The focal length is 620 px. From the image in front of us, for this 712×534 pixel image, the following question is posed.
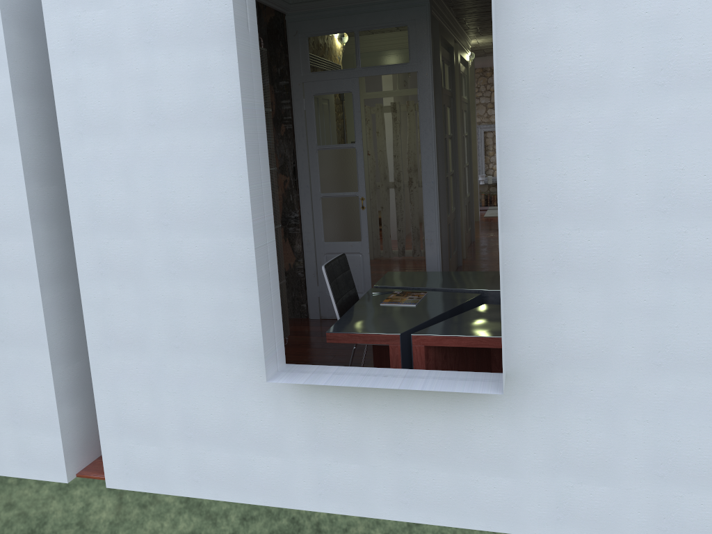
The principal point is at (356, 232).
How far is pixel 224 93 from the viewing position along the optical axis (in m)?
2.60

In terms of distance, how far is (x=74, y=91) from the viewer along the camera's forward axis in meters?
2.80

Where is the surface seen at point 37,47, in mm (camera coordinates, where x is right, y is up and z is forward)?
(-1575, 916, 3048)

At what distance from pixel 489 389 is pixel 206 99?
165 cm

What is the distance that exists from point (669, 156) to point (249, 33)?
163cm

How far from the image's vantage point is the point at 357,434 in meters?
2.68

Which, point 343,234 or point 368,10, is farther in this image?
point 343,234

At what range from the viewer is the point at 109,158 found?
280 centimetres

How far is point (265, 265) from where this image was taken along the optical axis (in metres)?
2.54

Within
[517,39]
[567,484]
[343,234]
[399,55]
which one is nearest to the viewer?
[517,39]

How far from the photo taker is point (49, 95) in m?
3.12

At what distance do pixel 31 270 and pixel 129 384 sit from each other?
74 centimetres

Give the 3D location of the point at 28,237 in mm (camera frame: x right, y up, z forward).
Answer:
(-1597, -24, 2999)

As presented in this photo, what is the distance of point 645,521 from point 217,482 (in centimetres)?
186

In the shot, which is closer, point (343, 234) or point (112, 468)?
point (112, 468)

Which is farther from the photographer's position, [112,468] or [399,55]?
[399,55]

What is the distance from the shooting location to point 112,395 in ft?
9.88

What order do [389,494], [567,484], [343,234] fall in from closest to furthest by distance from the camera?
[567,484]
[389,494]
[343,234]

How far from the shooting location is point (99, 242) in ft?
9.48

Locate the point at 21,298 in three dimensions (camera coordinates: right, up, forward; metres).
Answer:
(-1.67, -0.33, 3.07)

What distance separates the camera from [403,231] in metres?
8.39

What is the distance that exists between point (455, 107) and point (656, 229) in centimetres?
548

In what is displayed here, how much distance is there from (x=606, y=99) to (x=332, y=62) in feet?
11.6
